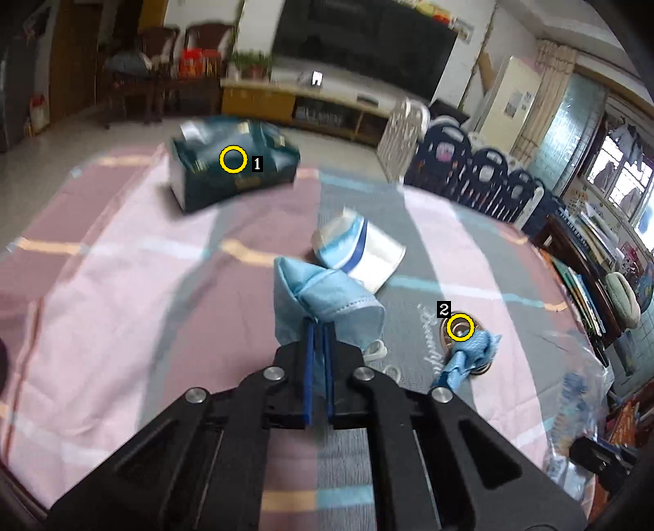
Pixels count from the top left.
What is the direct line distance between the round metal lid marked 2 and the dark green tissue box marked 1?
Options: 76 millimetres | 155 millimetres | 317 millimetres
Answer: 317 millimetres
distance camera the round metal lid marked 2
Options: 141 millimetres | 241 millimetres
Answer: 241 millimetres
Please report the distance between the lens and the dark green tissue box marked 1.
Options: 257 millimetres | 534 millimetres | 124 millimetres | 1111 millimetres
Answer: 257 millimetres
